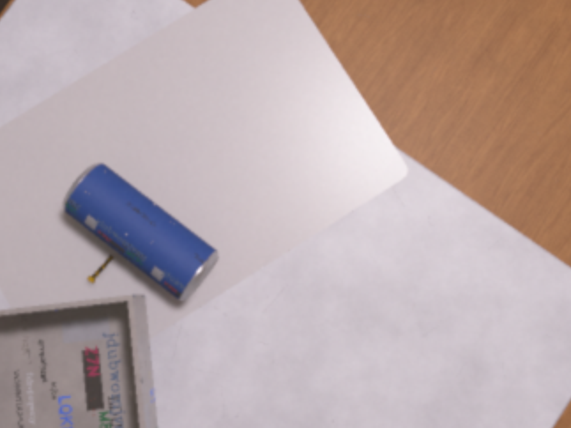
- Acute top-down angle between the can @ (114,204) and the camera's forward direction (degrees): 52
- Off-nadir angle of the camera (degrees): 5
